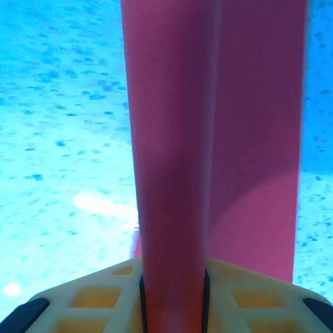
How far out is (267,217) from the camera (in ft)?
0.420

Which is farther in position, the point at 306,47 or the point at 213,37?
the point at 306,47

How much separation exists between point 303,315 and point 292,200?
0.079 m

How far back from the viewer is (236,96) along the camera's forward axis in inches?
4.46

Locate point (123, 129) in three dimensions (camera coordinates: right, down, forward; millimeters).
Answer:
(-21, -19, 137)

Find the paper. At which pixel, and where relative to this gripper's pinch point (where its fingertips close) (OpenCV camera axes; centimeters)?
(176, 139), offset (-0.1, -4.1, -4.3)

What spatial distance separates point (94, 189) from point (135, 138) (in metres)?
0.104

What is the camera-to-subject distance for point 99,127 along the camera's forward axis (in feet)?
0.457

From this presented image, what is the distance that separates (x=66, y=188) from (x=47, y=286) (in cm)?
7.7

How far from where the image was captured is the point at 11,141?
0.153m

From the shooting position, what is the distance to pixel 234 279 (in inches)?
2.78

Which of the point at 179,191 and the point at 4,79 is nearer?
the point at 179,191

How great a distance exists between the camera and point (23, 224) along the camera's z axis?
169 mm

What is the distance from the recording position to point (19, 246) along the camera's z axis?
6.90 inches

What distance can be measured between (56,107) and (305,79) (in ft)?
0.389

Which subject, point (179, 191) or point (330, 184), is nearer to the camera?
point (179, 191)

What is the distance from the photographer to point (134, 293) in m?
0.065

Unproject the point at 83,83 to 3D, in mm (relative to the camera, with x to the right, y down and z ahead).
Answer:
(-41, -41, 134)
